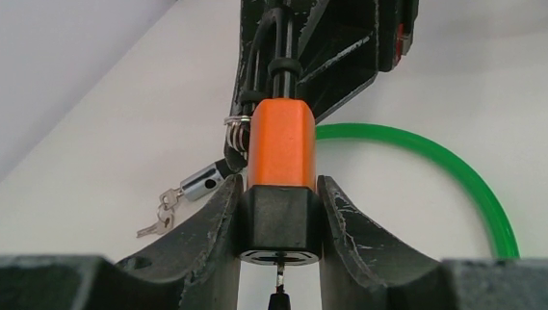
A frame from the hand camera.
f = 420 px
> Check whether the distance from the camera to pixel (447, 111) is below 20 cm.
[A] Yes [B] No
[B] No
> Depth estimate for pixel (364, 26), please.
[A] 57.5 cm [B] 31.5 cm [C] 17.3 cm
[C] 17.3 cm
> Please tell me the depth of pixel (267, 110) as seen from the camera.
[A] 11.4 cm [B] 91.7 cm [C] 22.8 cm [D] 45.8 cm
[A] 11.4 cm
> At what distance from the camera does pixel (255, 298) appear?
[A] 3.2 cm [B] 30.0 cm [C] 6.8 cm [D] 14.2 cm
[B] 30.0 cm
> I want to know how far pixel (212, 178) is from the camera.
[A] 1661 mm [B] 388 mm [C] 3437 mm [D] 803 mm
[B] 388 mm
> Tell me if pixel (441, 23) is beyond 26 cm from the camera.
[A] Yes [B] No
[A] Yes
